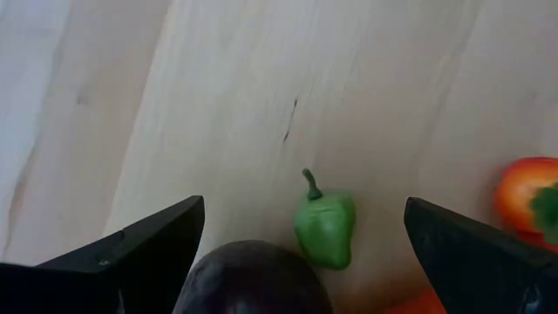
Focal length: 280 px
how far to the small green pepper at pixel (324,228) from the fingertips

1.3 centimeters

